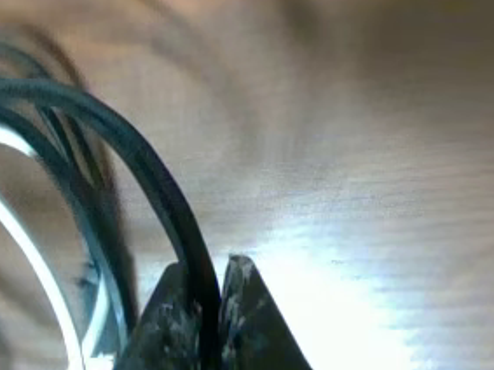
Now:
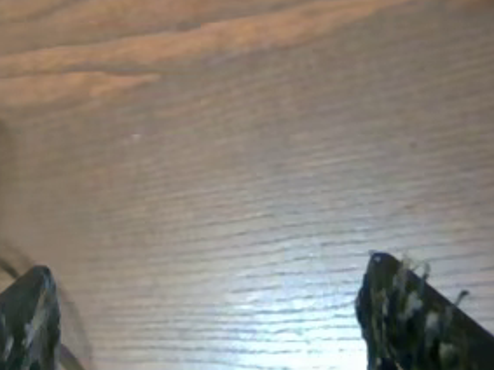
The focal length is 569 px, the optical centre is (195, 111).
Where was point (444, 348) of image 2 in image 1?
on the gripper
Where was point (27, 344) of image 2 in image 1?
on the gripper
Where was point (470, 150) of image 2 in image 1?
out of view
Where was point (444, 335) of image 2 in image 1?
on the gripper
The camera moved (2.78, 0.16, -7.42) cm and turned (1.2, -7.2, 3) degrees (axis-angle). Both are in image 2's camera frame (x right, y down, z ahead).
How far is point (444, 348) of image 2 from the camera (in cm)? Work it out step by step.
Same point in image 1: it moves with the camera, so can't triangulate
Depth ≈ 6.9 cm
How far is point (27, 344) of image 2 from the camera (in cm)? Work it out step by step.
Same point in image 1: it moves with the camera, so can't triangulate
Depth ≈ 8.8 cm
